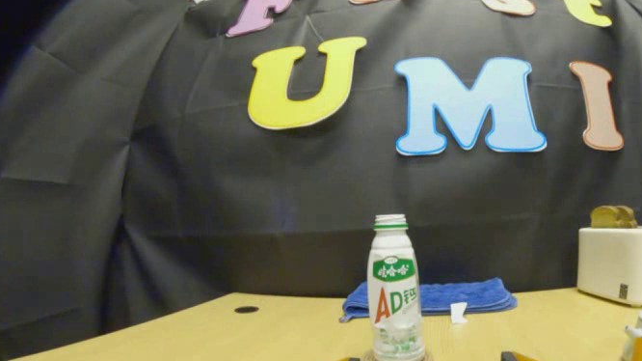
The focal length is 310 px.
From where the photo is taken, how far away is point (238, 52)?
3.194ft

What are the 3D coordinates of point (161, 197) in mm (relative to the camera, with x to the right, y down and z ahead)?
(-551, 37, 949)

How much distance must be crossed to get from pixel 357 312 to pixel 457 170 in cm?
42.6

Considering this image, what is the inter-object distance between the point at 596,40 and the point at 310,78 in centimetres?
91.0

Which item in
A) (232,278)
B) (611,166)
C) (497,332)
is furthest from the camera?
(232,278)

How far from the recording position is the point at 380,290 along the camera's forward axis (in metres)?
0.34

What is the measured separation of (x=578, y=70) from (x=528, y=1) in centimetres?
35.9

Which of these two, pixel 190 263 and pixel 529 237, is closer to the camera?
pixel 529 237

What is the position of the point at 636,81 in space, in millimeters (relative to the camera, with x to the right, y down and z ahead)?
(902, -428, 532)

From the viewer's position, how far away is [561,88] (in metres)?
0.61

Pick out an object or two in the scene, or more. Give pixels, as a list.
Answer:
- water bottle [396, 290]

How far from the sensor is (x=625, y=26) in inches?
22.27

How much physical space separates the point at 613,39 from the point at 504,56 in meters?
0.47

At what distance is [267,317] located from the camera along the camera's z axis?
608 mm

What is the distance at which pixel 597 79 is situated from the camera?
583 millimetres

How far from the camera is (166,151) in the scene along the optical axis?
0.97 metres

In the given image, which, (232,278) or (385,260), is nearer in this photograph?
(385,260)

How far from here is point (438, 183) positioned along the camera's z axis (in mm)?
673
